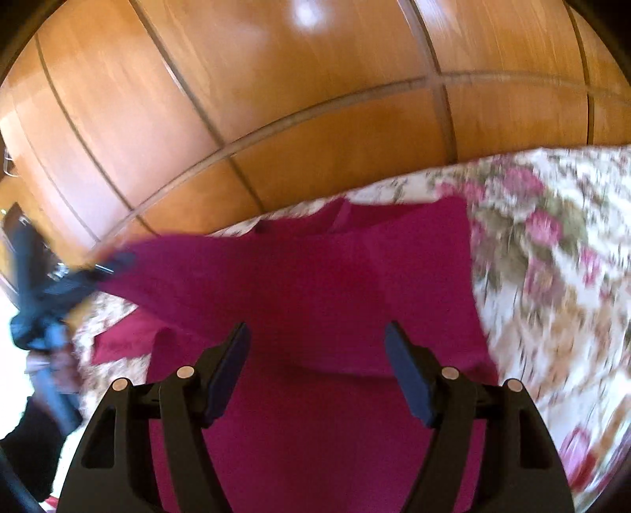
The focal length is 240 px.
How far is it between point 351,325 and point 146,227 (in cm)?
67.5

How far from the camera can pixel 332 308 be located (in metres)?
0.211

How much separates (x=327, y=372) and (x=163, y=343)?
251mm

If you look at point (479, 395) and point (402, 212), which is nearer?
point (479, 395)

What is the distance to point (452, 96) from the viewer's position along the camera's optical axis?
0.883 feet

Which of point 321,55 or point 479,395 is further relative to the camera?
point 321,55

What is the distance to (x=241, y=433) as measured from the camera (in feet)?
0.563

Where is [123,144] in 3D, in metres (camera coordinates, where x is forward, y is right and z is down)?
(0.387, -0.451, -0.279)

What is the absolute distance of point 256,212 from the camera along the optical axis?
50.5 cm

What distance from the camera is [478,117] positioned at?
28.0 cm

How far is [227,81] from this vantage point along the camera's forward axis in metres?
0.300

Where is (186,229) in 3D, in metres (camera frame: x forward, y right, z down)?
(0.574, -0.338, -0.090)

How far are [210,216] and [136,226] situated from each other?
0.305 metres

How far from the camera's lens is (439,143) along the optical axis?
336 mm

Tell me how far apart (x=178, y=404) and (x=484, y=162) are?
0.417 m

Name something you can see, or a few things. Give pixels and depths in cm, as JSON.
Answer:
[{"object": "glossy orange-brown wooden wardrobe", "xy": [276, 99], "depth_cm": 32.4}]

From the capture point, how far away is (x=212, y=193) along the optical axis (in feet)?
1.578
